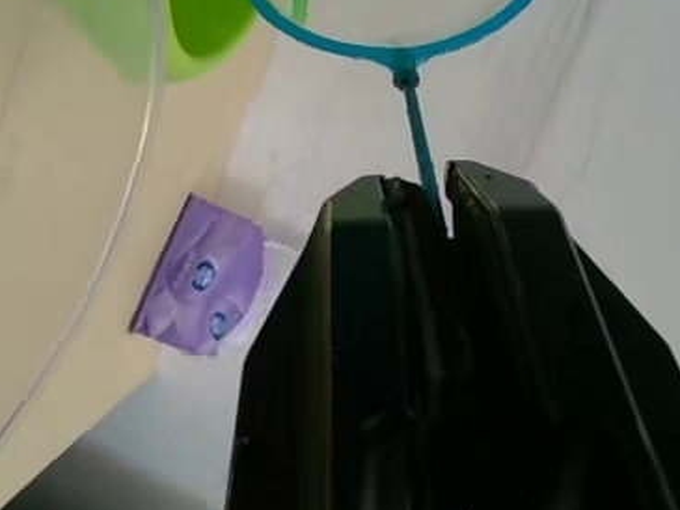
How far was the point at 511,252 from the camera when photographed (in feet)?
0.226

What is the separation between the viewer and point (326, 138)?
0.670 m

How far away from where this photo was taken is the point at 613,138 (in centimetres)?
61.2

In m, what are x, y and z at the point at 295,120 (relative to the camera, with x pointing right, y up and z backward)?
(-0.042, 0.126, -0.668)

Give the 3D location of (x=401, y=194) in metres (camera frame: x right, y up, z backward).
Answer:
(0.007, 0.007, -0.085)

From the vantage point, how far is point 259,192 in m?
0.693

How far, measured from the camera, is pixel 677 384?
0.214ft

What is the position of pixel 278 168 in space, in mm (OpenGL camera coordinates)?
(-58, 82, -682)

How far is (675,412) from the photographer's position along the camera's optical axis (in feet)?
0.209

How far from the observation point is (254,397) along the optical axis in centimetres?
6.6

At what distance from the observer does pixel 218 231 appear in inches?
25.09

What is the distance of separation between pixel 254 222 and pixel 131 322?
0.155 meters

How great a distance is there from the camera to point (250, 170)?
0.687 metres
